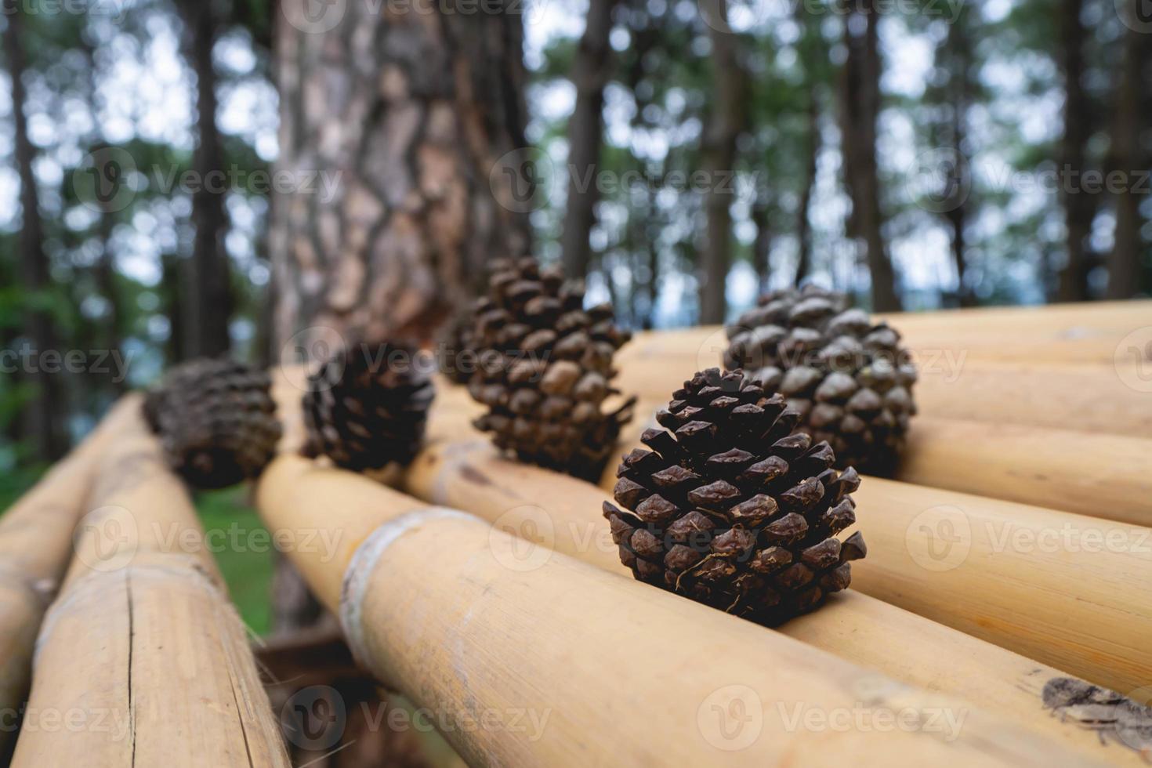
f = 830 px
The span of the dark brown pine cone at (x=735, y=505) from edge to edge is 0.06 m.
The camera depth at the white band on bamboo at (x=369, y=566) is 0.25 m.
Measured from the camera, the dark brown pine cone at (x=735, y=505) is 0.18 m away.
